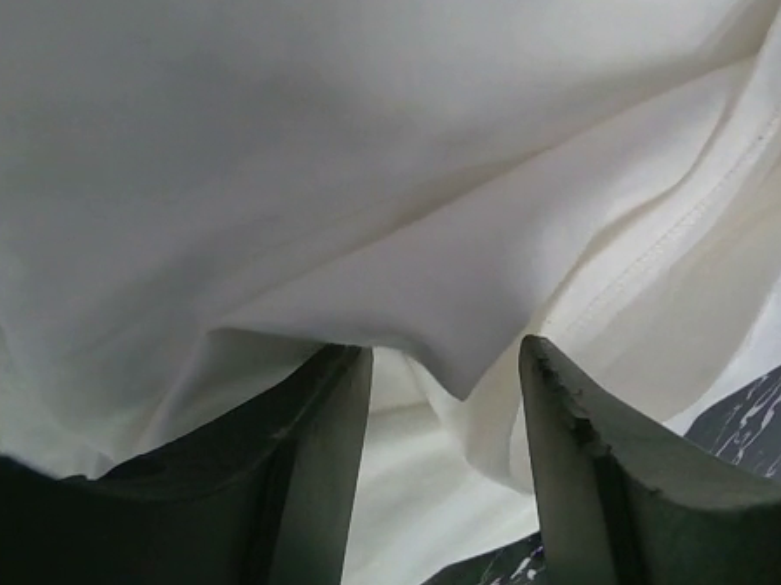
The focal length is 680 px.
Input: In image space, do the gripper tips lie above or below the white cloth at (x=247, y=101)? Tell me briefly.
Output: In the frame, the gripper tips are below the white cloth at (x=247, y=101).
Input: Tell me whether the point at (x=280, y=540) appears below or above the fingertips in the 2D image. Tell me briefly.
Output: In the 2D image, the point at (x=280, y=540) is below the fingertips.
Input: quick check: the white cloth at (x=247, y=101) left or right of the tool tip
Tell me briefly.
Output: From the hand's current position, the white cloth at (x=247, y=101) is to the left.
